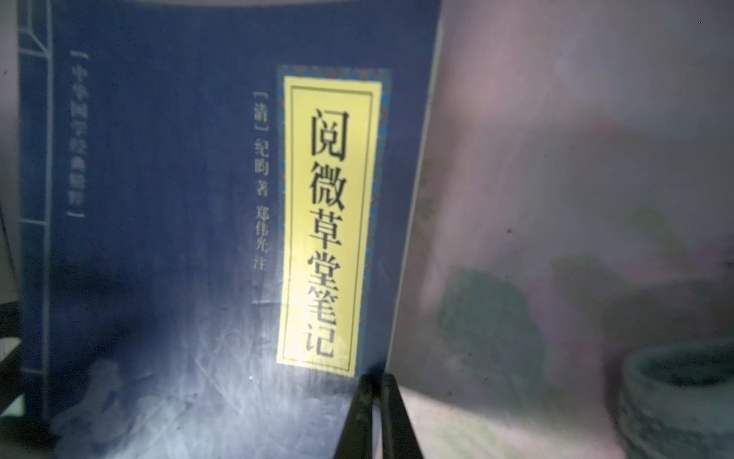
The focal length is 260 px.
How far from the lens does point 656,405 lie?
7.4cm

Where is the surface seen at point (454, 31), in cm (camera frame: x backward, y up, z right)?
(-7.3, 5.3, 2.5)

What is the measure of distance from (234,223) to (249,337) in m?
0.041

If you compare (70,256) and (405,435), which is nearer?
(405,435)

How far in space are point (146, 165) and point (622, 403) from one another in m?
0.169

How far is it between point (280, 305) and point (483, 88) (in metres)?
0.092

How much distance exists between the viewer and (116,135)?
0.084m

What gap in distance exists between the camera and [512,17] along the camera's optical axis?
70mm

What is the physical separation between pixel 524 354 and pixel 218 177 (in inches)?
4.54

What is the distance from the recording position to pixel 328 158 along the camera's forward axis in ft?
0.245

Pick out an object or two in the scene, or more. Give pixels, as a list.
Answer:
- rolled grey cloth [675, 393]

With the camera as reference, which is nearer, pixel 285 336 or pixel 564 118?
pixel 564 118

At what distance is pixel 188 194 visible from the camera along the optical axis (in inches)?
3.33

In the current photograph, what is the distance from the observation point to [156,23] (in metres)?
0.075

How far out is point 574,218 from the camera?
0.250ft

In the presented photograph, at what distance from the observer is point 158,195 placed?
86mm

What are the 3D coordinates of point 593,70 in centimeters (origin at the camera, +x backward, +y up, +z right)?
(-6.8, 4.0, 6.0)
